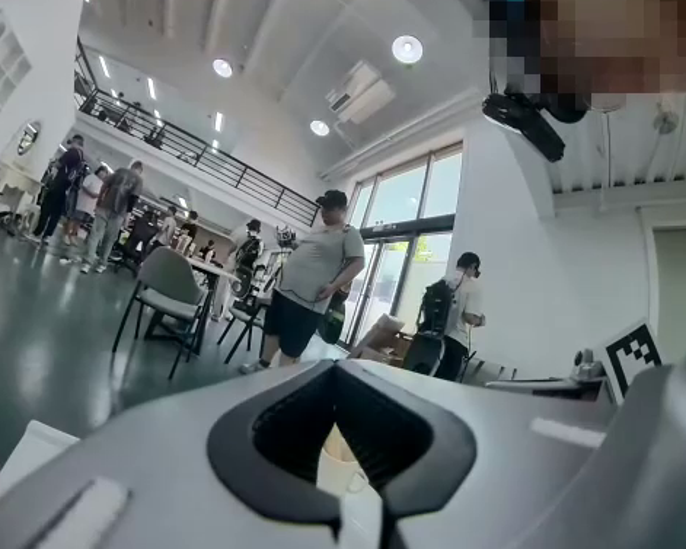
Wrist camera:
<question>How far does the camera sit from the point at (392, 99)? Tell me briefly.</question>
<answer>Maybe 459 cm.</answer>
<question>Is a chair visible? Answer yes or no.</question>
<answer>yes</answer>
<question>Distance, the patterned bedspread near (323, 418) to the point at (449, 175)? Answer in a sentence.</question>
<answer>This photo doesn't show any patterned bedspread.</answer>
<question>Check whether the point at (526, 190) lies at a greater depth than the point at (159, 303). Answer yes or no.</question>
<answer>yes</answer>
